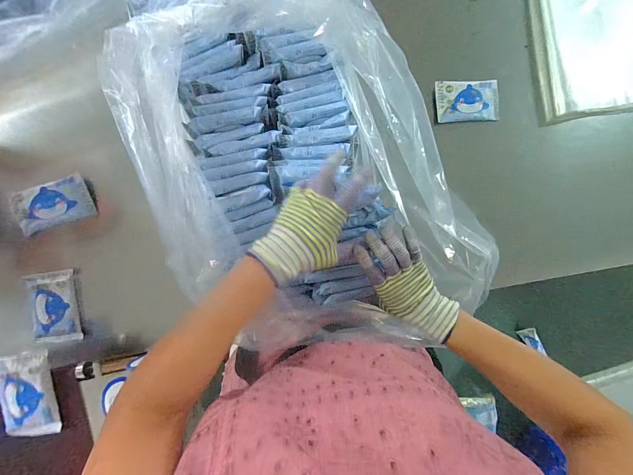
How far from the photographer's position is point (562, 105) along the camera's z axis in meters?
0.630

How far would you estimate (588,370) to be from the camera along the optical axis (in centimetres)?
139.3

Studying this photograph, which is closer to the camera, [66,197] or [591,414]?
[591,414]

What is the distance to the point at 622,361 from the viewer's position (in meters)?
1.289

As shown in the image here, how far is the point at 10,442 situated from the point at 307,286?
614 mm

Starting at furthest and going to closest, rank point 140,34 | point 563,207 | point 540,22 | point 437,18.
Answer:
point 563,207 → point 437,18 → point 540,22 → point 140,34

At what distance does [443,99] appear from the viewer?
62.2cm

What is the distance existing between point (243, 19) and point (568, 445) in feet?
2.280

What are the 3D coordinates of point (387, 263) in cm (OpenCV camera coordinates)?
(9.6, 3.5, 39.3)

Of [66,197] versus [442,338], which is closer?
[442,338]

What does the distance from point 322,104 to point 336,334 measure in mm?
364

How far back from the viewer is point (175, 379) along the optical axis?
286 millimetres

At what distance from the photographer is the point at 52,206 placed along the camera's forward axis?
0.553m

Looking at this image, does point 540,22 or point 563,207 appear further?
point 563,207

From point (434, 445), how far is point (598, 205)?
104.4 centimetres

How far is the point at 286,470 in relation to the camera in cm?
18.8

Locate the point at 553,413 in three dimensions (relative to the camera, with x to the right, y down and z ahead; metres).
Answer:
(0.261, 0.194, 0.321)

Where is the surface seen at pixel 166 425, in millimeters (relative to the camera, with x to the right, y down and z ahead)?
(-135, 169, 263)

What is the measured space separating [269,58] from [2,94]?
542mm

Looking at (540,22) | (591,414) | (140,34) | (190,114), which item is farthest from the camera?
(540,22)

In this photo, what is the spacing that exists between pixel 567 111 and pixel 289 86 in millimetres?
603

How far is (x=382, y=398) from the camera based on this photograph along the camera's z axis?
0.813ft

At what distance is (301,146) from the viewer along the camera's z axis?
47.5 centimetres
